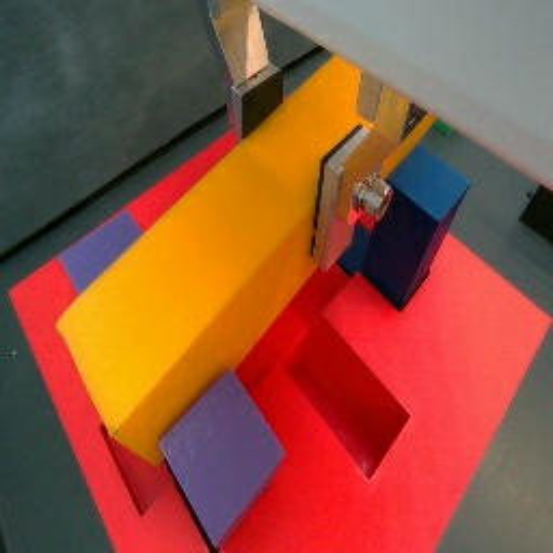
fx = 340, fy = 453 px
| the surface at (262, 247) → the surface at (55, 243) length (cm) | 25.7 |
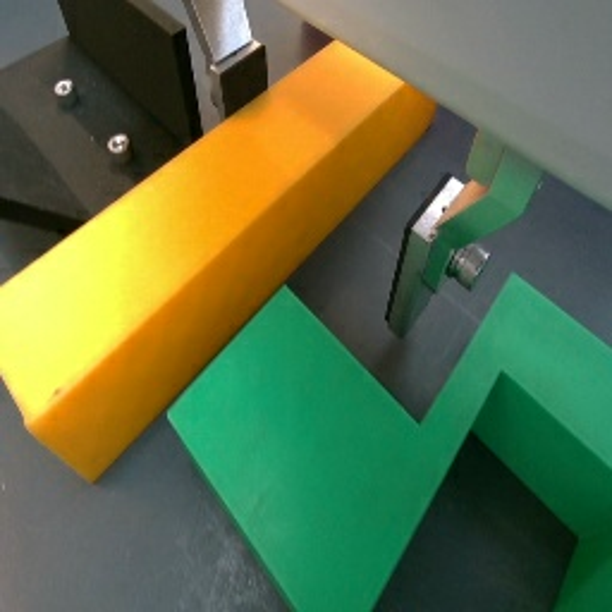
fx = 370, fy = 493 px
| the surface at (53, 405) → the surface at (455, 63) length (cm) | 10.3 |
